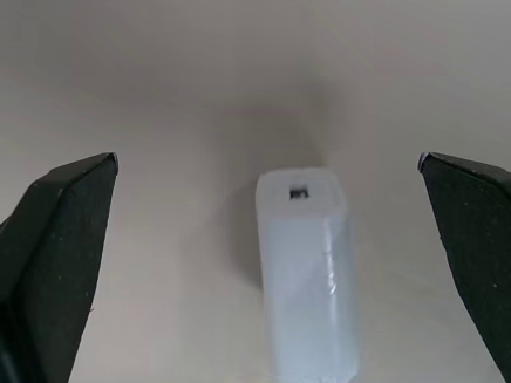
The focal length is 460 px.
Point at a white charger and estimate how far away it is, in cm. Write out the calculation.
Position in the image: (307, 275)
Opposite edges: (263, 286), (353, 278)
Size in the image = sqrt((353 - 263)^2 + (286 - 278)^2) = 90 px
True size: about 2.2 cm
Depth = focal length * true size / size in the image = 460 * 2.2 / 90 = 11.2 cm
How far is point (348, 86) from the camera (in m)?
0.132
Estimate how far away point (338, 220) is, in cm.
11.1
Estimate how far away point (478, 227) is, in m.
0.081
